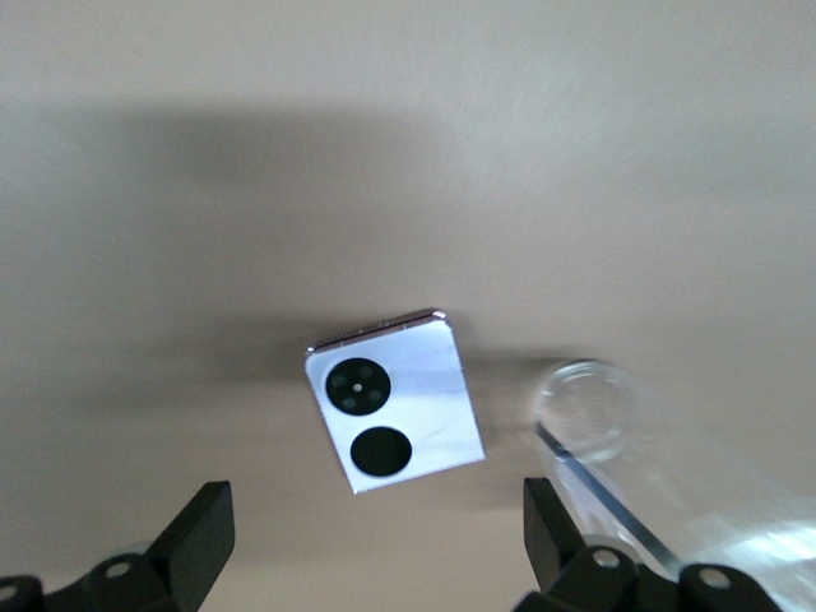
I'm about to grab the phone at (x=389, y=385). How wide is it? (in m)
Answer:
Something like 0.075 meters.
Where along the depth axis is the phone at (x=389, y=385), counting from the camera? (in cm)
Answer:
24.9 centimeters.
